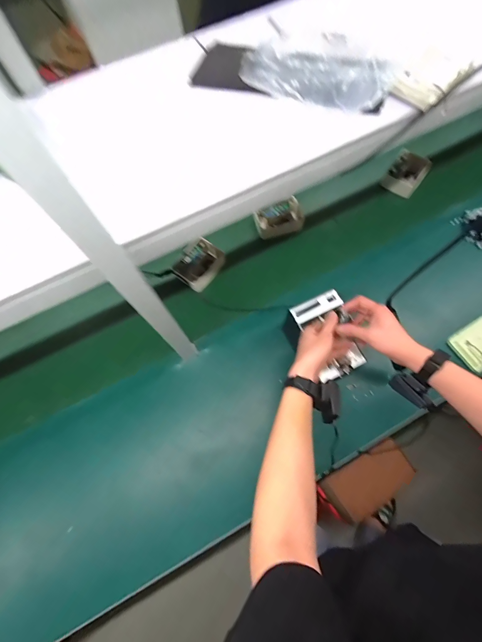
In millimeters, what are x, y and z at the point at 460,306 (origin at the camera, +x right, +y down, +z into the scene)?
(620, -42, 836)

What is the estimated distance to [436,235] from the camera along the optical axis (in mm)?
927

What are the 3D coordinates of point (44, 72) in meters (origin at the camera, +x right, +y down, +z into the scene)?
(-1.265, -1.604, 1.906)

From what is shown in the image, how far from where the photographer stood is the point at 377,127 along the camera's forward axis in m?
0.483

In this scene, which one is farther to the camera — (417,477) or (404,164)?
(404,164)

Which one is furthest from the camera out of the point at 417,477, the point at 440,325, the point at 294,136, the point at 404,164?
the point at 404,164

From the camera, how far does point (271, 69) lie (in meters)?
0.458

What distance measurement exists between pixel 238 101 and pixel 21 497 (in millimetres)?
978

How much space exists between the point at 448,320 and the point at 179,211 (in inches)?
30.67

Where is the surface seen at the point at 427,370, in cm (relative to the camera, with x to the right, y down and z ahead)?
(30.9, 8.2, 49.0)

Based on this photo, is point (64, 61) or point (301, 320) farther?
point (64, 61)

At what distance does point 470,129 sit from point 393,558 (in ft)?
5.066

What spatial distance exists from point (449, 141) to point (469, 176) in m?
0.456

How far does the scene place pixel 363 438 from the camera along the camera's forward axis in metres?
0.708

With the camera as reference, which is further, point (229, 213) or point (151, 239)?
point (229, 213)

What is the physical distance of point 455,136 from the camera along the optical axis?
1234 millimetres

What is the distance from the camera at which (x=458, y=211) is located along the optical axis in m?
0.969

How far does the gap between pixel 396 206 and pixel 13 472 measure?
4.407 ft

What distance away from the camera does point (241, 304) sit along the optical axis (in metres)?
1.002

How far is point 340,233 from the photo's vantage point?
0.980 metres

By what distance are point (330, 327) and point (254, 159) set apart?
1.202 ft

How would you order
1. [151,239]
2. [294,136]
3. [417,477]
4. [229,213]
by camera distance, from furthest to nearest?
1. [417,477]
2. [294,136]
3. [229,213]
4. [151,239]

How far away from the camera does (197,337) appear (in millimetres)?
809
